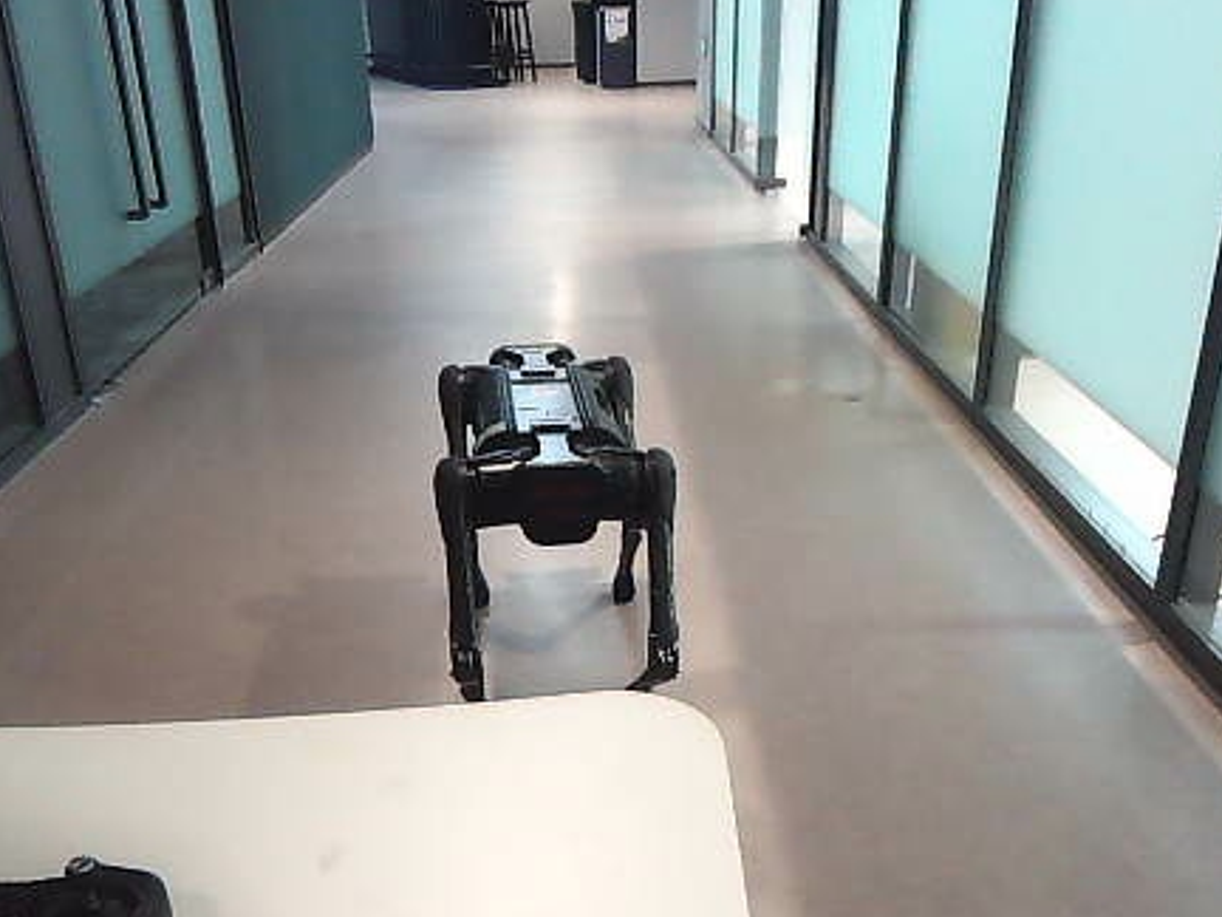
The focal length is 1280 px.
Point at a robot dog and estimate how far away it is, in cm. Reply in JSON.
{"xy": [544, 459], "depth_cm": 161.6}
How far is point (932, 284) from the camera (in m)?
3.349
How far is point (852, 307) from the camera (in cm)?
400.2
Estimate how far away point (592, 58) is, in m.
6.974
